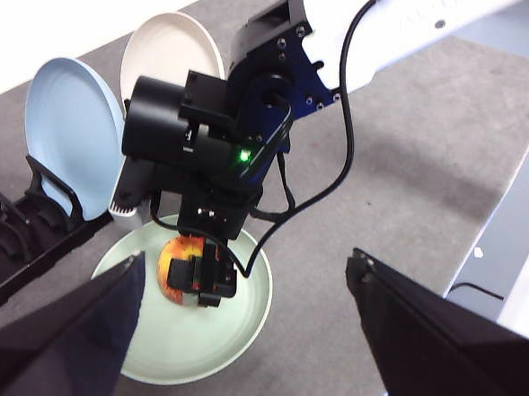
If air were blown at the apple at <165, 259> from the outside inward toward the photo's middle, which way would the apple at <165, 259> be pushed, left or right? right
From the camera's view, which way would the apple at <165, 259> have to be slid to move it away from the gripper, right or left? left
